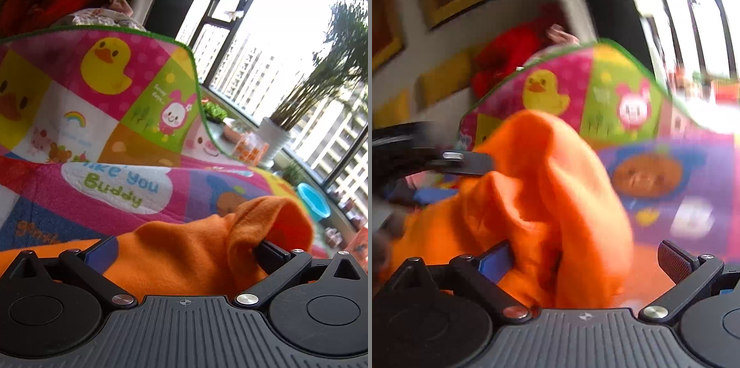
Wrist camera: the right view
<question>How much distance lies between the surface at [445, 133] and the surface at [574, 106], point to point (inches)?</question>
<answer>Roughly 38.6 in.</answer>
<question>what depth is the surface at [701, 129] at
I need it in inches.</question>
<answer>Close to 19.1 in.</answer>
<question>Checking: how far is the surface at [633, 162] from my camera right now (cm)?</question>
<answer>Roughly 29.3 cm.</answer>
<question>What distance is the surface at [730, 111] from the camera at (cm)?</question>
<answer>Maybe 156.7 cm.</answer>
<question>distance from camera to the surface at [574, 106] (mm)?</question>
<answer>Its depth is about 553 mm.</answer>
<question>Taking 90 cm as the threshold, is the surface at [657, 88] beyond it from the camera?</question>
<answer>no</answer>
